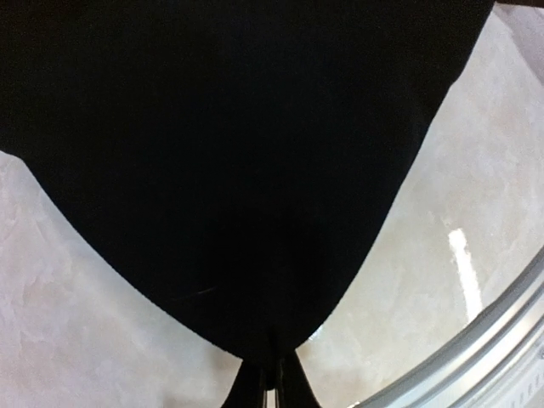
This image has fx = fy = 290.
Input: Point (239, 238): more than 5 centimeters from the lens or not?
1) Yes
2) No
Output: 1
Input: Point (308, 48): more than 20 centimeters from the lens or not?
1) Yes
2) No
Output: 2
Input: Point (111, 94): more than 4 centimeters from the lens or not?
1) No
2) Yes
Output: 2
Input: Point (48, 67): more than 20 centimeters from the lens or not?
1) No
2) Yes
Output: 1
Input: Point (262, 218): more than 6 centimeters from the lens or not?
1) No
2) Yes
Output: 2
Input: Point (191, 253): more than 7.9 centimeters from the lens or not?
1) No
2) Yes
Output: 2
